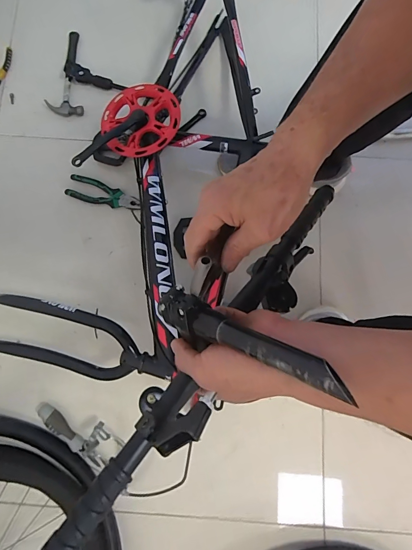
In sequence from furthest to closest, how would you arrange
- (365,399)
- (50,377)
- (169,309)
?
1. (50,377)
2. (169,309)
3. (365,399)

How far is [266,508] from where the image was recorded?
76.6cm

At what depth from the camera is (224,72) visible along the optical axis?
2.663 ft

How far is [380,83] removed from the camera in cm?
25.7

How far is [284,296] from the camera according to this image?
1.451 feet

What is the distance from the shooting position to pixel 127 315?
748mm

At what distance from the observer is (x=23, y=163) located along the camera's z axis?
2.406 ft

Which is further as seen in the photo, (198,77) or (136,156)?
(198,77)

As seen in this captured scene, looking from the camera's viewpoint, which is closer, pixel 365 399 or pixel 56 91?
pixel 365 399

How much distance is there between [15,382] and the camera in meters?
0.704

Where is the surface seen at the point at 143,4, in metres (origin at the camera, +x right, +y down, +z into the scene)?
(-0.174, -0.749, 0.821)

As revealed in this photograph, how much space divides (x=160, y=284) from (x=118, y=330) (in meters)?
0.120

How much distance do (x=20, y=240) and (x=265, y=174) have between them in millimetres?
656

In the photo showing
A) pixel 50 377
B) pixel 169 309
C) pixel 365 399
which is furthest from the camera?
pixel 50 377

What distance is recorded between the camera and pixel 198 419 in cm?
30.5

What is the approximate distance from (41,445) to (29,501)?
4.45 inches

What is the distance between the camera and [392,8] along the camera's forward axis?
0.778 ft

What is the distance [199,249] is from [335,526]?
73.6 centimetres

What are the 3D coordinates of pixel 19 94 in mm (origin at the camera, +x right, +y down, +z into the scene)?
(-458, -442, 724)

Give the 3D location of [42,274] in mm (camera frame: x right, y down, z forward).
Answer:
(-370, -4, 716)

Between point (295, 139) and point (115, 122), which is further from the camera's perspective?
point (115, 122)

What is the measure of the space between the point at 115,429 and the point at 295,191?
24.41 inches

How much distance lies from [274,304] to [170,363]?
0.802 ft
